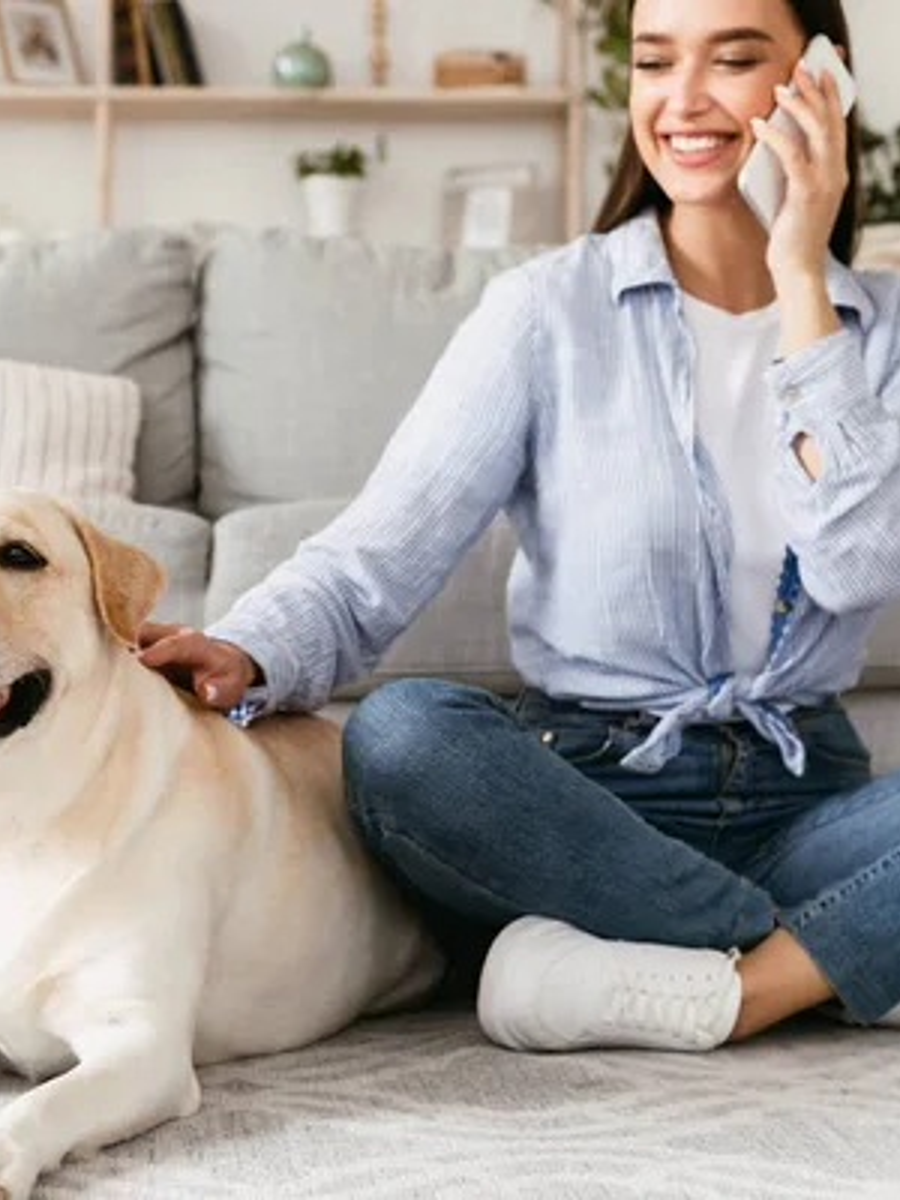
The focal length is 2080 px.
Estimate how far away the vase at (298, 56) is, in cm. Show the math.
Edges: (271, 68), (332, 68)
True size ≈ 14.6 cm
Size in pixels = 332 - 271 = 61 px
Distance from the camera = focal length * true size / size in pixels = 2080 * 14.6 / 61 = 497.8 cm
